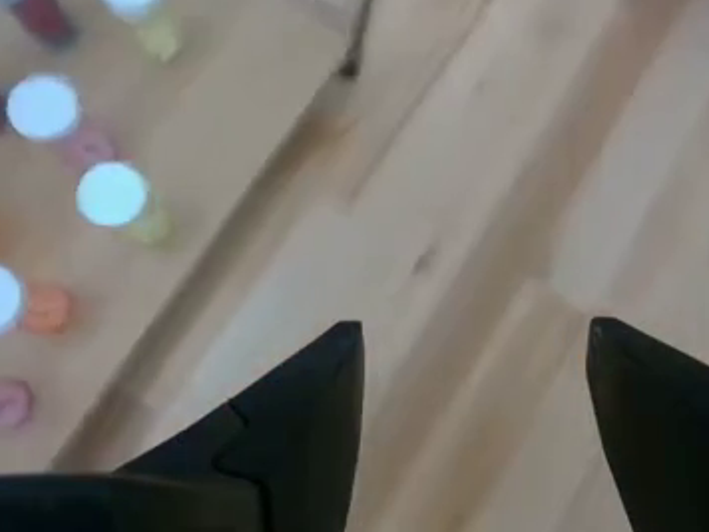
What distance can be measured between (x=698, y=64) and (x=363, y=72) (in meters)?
0.23

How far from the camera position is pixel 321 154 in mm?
383

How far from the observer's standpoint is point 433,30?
1.304ft

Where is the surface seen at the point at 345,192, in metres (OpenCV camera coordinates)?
(-0.004, -0.043, 0.380)

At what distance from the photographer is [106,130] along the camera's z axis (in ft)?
1.09

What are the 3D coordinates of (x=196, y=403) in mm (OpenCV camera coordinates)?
(-84, 74, 360)

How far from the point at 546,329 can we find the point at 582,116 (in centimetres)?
13.8

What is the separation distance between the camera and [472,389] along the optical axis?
37.0 centimetres

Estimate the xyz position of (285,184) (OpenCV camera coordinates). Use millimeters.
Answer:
(-39, -48, 379)

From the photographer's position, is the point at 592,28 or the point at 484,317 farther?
the point at 592,28

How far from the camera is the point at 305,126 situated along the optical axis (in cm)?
38.4

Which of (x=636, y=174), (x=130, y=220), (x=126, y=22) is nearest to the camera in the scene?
(x=130, y=220)

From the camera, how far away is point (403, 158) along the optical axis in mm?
385

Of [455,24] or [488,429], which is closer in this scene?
[488,429]

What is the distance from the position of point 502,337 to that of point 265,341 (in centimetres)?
13.6

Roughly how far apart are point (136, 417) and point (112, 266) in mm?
87

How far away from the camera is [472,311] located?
0.38 m

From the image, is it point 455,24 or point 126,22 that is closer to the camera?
point 126,22

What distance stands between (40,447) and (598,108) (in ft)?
1.18

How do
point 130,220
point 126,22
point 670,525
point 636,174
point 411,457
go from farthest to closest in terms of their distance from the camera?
1. point 636,174
2. point 411,457
3. point 126,22
4. point 130,220
5. point 670,525

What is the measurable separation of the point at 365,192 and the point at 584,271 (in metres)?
0.14

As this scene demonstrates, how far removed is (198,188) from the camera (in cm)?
33.0

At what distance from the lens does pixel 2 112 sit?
1.056ft
